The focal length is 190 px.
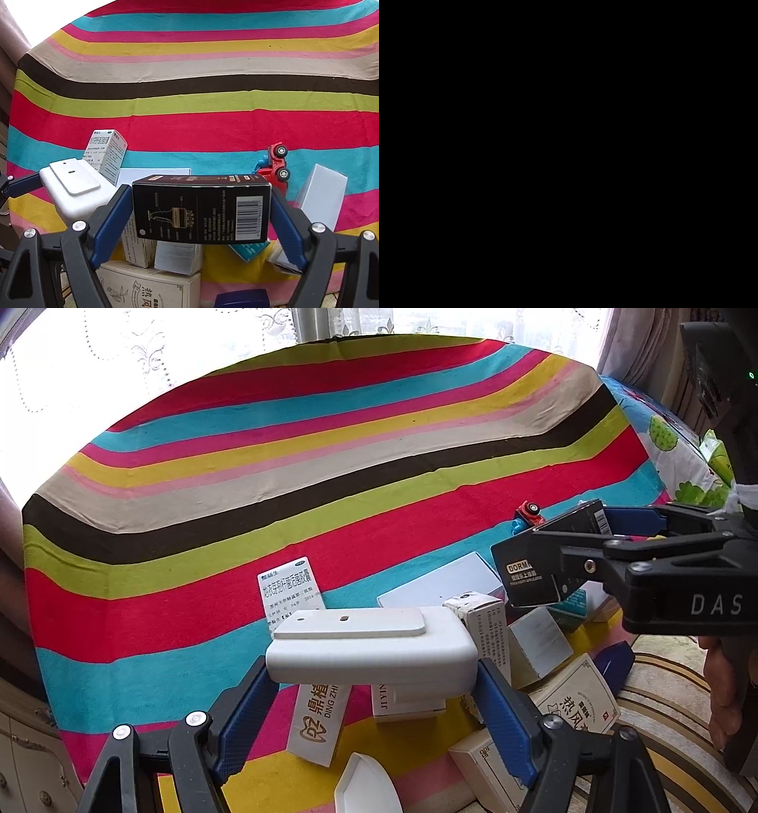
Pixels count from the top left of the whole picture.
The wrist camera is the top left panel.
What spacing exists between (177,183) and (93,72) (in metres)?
0.381

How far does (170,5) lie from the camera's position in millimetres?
392

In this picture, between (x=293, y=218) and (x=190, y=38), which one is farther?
(x=190, y=38)

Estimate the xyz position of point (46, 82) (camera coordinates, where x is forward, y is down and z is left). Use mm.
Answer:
(317, -144, 316)

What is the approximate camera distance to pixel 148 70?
362 millimetres

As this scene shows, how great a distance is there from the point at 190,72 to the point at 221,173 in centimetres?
20.8

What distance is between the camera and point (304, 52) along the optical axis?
30.0cm

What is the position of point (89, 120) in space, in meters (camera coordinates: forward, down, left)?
(0.323, -0.058, 0.188)

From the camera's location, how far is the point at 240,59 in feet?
1.072

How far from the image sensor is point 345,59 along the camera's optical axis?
26.4 centimetres

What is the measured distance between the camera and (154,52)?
38.3cm

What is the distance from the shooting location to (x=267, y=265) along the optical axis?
15.9 centimetres

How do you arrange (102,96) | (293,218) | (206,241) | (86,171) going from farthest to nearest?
1. (102,96)
2. (86,171)
3. (206,241)
4. (293,218)

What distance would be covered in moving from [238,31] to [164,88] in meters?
0.230

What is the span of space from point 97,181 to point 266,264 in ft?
0.577

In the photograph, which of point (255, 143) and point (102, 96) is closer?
point (255, 143)

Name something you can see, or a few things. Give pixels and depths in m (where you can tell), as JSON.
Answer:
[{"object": "red toy truck", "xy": [275, 167], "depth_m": 0.176}, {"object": "dark blue case", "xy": [242, 305]}, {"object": "medicine box", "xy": [107, 152], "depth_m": 0.231}, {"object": "tall white box", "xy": [321, 196], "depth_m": 0.121}, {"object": "striped cloth", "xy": [228, 89], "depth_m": 0.290}, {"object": "black box", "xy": [201, 209], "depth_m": 0.107}]

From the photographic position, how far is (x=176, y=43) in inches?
15.28
